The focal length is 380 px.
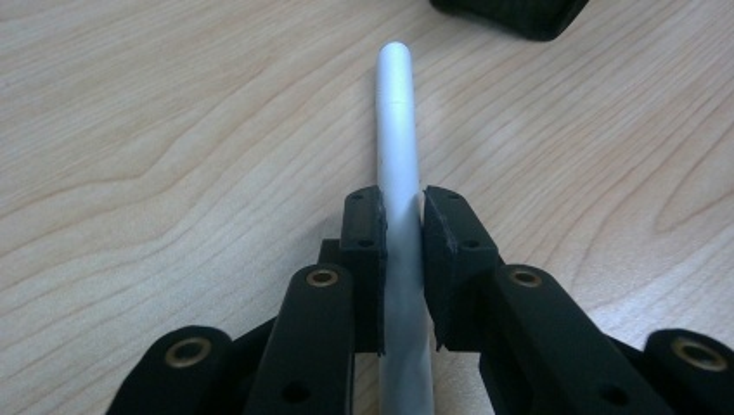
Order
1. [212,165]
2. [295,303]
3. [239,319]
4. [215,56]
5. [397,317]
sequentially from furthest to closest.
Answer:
[215,56]
[212,165]
[239,319]
[397,317]
[295,303]

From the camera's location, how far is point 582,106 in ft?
0.448

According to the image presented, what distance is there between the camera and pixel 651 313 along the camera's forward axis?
0.350ft

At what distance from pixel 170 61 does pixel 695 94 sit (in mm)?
201

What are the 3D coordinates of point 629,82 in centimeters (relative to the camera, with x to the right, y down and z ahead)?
(9.9, -4.8, 14.1)

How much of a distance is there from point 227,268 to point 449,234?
71 mm

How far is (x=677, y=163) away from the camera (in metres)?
0.126

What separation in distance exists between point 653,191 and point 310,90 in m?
0.123

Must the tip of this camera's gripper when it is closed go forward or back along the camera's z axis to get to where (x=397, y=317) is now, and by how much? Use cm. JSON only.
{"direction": "back", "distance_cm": 2.6}

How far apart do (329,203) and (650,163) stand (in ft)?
0.358

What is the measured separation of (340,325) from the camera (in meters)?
0.061

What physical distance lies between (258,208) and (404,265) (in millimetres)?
55

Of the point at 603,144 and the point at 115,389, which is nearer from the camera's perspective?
the point at 115,389

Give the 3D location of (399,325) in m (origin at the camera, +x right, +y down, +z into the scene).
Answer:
(0.007, 0.027, 0.087)

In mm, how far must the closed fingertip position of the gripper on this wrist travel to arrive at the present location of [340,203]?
23

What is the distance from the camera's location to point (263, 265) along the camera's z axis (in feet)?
0.377

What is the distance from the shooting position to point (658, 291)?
0.358 ft

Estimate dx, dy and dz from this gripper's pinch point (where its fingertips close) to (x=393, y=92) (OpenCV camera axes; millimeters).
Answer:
(-2, -42, 0)

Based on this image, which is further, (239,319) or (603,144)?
(603,144)

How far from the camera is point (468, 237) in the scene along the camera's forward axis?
0.077 m

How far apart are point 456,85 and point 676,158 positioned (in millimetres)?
79

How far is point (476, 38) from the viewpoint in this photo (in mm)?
151

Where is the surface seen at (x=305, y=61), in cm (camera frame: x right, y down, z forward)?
(-2.4, -5.8, 14.8)

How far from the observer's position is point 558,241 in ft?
0.381

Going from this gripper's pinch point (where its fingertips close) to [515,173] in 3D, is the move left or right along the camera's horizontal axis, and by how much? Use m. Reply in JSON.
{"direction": "right", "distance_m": 0.040}

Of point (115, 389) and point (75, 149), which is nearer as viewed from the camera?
point (115, 389)

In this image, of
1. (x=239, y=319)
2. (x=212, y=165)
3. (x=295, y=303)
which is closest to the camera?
(x=295, y=303)
